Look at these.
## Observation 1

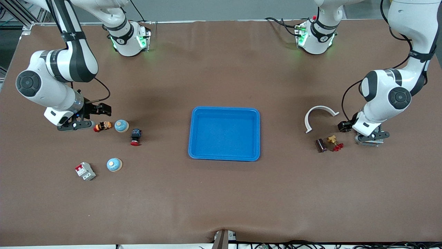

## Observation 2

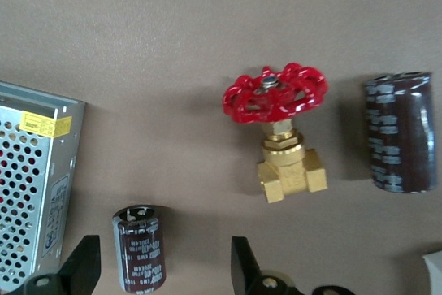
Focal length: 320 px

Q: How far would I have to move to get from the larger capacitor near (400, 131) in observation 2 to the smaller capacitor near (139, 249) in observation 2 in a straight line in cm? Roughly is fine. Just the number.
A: 16
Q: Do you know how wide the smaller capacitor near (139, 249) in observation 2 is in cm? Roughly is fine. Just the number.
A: 3
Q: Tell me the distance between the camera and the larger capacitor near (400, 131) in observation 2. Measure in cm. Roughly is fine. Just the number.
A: 16
